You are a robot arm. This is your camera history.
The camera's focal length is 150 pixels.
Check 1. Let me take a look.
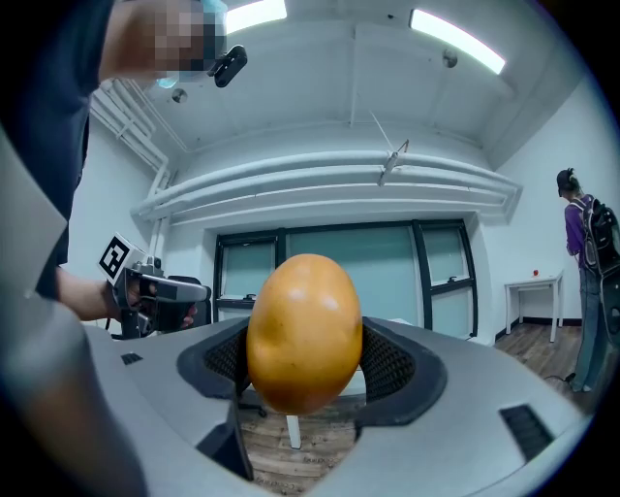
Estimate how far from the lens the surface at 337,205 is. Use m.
I'd estimate 1.52m.
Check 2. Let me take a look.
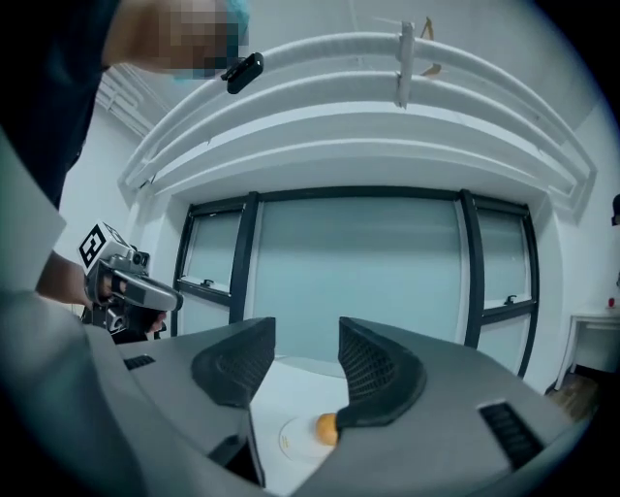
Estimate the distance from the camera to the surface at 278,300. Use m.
Somewhere near 1.05m.
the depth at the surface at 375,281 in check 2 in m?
I'd estimate 0.91m.
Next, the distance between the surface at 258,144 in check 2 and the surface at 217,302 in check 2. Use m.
Somewhere around 1.31m.
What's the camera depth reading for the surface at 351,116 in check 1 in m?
That's 1.54m.
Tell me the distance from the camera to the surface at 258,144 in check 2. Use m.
Around 0.92m.
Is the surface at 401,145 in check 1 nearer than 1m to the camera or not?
No.
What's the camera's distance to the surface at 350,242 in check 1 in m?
Roughly 1.79m from the viewpoint.
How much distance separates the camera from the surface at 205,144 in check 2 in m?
0.85m or so.
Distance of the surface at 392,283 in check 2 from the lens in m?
Depth: 0.88m.
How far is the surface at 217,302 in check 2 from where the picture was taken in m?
That's 1.09m.
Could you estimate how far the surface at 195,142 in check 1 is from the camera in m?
It's about 1.74m away.
